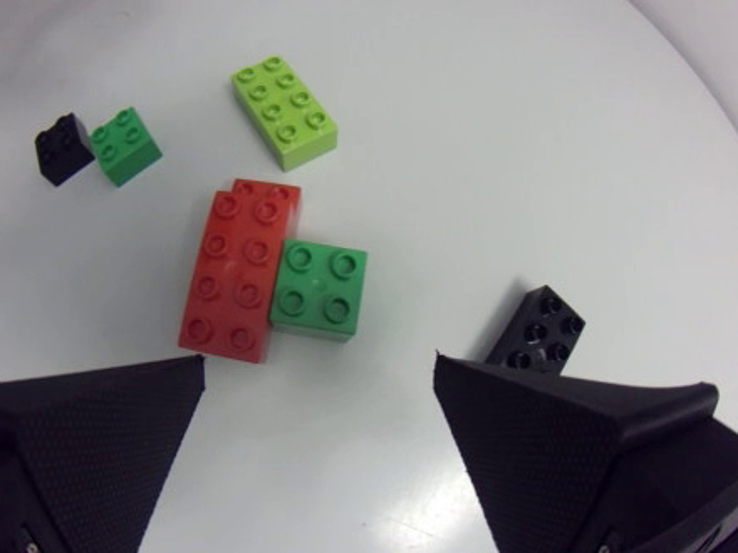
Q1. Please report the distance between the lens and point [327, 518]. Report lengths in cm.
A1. Roughly 14.9 cm from the viewpoint.

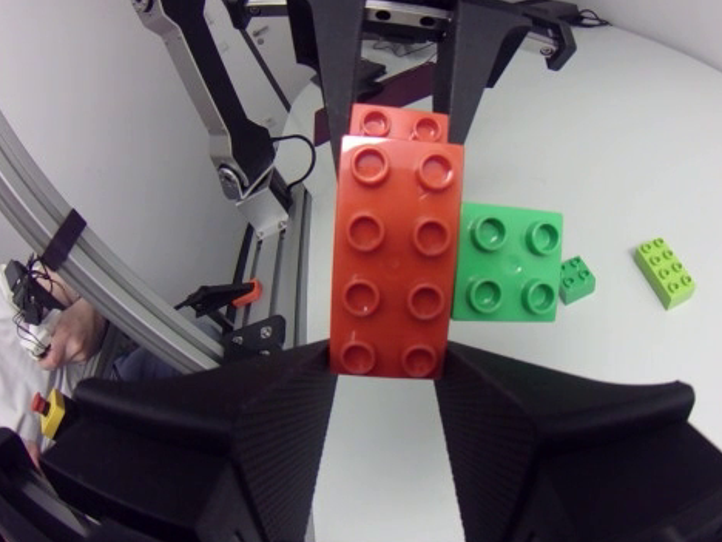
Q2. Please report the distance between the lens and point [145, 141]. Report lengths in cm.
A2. Roughly 128.0 cm from the viewpoint.

